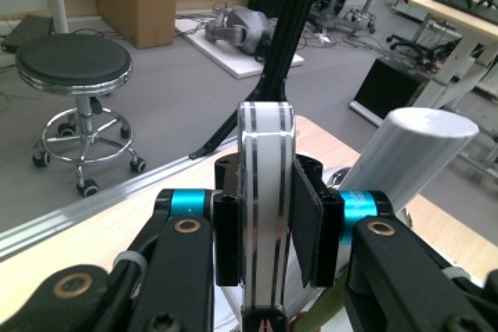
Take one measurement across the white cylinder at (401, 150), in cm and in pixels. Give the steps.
Real size ~ 2.0 cm
Endpoints: (379, 129), (432, 179)
Size in pixels = sqrt((432 - 379)**2 + (179 - 129)**2) = 73 px
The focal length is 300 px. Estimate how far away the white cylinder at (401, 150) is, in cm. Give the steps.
Depth = focal length * real size / size in pixels = 300 * 2.0 / 73 = 8.2 cm
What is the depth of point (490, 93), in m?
2.853
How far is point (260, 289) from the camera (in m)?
0.092
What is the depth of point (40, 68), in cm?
81.4
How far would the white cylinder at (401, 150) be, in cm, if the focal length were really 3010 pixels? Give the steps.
Depth = focal length * real size / size in pixels = 3010 * 2.0 / 73 = 82.5 cm
